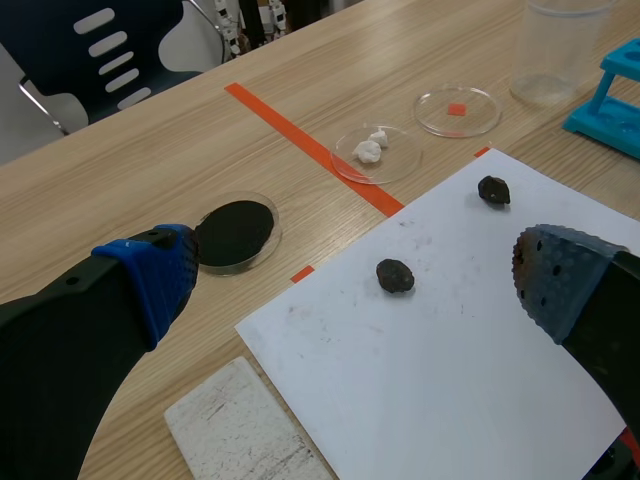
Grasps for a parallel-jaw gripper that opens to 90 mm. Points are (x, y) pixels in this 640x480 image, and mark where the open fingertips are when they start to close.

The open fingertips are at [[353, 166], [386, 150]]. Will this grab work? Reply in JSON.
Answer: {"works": true}

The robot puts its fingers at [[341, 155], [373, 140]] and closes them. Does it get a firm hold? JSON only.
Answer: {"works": false, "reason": "slips"}

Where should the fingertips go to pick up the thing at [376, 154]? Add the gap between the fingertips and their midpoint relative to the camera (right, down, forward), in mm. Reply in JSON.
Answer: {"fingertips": [[341, 149], [395, 163]], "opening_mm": 62, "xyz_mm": [45, -93, 402]}

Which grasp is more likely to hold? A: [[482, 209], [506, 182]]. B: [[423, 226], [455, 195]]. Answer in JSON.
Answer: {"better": "A", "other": "misses"}

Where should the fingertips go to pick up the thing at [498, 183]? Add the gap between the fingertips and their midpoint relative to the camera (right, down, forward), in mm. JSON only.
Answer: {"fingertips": [[478, 208], [508, 183]], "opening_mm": 43, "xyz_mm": [150, -46, 346]}

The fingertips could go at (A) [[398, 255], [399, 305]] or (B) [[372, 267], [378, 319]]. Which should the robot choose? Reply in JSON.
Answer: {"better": "A", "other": "slips"}

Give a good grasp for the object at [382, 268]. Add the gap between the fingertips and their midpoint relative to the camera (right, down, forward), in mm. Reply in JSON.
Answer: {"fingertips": [[363, 278], [427, 280]], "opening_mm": 49, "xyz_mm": [55, 25, 305]}

